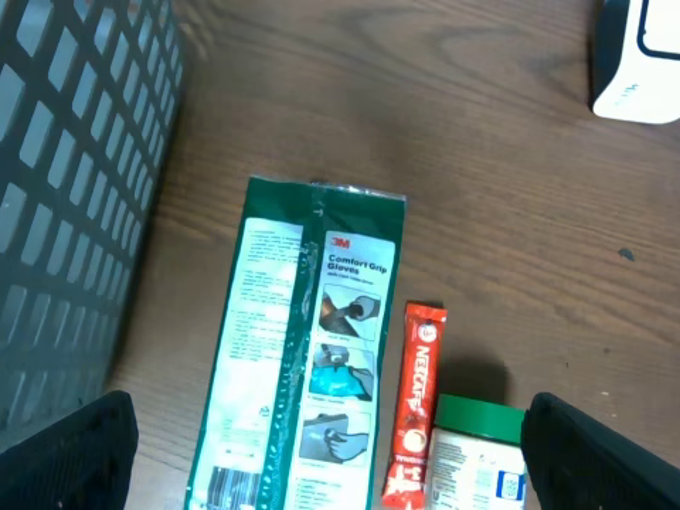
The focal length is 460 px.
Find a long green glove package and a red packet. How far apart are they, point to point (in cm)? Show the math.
Long green glove package: pixel (286, 441), depth ≈ 34.3 cm
Red packet: pixel (425, 318), depth ≈ 38.0 cm
Difference across the image ≈ 14.1 cm
Depth difference = 38.0 − 34.3 = 3.7 cm
Distance = √(difference across the image² + depth difference²) = √(14.1² + 3.7²) = 14.6 cm
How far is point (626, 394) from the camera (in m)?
0.380
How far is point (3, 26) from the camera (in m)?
0.150
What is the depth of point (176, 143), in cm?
41.4
